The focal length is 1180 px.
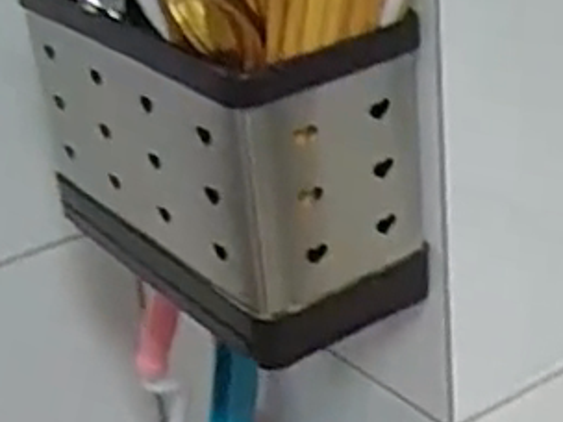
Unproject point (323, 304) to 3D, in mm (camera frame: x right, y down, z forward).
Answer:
(17, 38, 476)

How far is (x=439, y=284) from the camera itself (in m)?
0.510

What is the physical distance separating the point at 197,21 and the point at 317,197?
8.0 centimetres

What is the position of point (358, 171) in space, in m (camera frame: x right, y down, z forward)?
(0.030, -0.015, 0.463)

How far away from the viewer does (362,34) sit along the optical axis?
1.457 feet

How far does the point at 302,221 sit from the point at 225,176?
35mm

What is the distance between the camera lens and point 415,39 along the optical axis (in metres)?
0.462

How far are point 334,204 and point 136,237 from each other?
121 millimetres

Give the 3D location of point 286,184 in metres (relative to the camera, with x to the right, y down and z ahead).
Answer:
(0.002, -0.010, 0.448)

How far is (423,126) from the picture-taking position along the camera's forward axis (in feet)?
1.571

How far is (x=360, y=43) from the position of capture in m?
0.445

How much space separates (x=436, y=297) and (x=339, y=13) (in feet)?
0.469

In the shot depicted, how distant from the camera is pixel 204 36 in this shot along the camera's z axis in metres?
0.437

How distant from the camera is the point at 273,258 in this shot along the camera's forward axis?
1.508 feet

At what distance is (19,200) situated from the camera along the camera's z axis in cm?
93.8

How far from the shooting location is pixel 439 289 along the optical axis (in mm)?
513

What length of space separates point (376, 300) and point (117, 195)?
135mm
